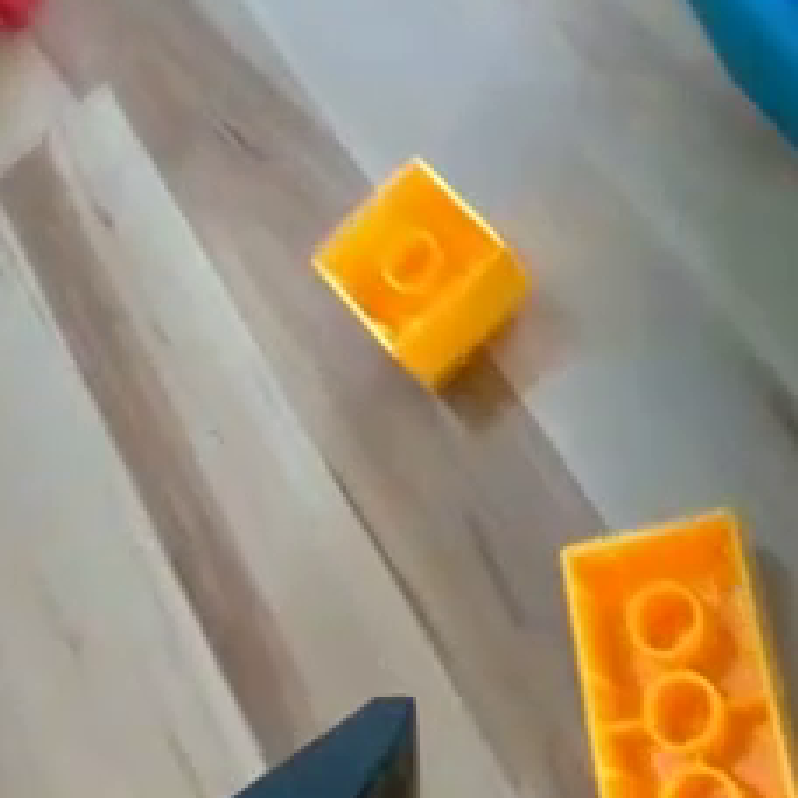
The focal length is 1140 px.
Operator: Hooking the orange brick seen at <691, 757> and towing it leftward across the picture would take it which way, away from the centre or toward the centre?
Robot: Toward the centre
Operator: If you crop this photo from the top edge downward, is the orange brick seen at <691, 757> the last of the two to be cut away, compared with the small yellow-orange block seen at <418, 271>?
Robot: Yes
Operator: If a tool sweeps the orange brick seen at <691, 757> leftward in the camera image, does the orange brick seen at <691, 757> get closer to the small yellow-orange block seen at <418, 271>?
Robot: Yes
Operator: Which of the orange brick seen at <691, 757> or the small yellow-orange block seen at <418, 271> leaves more empty space between itself and the bottom of the image?
Robot: The small yellow-orange block
